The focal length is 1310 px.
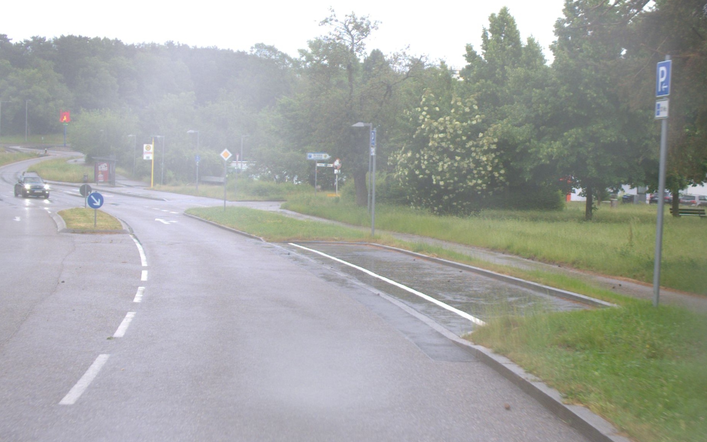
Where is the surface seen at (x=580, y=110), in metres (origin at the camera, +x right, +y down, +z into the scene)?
(8.59, -4.14, 49.74)

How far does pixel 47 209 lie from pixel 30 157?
6.26 ft

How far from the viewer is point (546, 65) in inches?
2354

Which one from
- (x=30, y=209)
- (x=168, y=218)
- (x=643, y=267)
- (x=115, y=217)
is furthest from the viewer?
(x=168, y=218)

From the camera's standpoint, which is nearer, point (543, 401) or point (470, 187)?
point (543, 401)

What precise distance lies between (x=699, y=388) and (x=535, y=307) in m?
3.66

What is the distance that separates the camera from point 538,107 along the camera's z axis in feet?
168

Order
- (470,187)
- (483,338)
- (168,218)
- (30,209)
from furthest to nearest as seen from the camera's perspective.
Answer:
(168,218), (470,187), (30,209), (483,338)

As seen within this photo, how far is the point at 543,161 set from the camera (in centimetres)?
4926

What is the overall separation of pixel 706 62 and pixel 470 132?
29.0 m

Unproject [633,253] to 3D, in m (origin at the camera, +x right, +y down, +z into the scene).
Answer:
(6.23, 0.72, 29.27)

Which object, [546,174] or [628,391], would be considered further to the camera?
[546,174]

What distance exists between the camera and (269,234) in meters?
41.0

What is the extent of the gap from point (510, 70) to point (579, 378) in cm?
5064

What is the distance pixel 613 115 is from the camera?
161 feet

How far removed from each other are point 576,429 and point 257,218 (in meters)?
43.0

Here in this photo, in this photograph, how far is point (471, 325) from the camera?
1373cm

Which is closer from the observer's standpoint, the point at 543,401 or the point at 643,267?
the point at 543,401

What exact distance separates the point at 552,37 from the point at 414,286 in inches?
1621

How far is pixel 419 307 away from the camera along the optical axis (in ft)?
57.8

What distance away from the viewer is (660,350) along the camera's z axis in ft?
41.2

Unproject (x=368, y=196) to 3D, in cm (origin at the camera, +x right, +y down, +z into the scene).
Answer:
(72, -116, 6354)

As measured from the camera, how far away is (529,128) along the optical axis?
49.8 meters
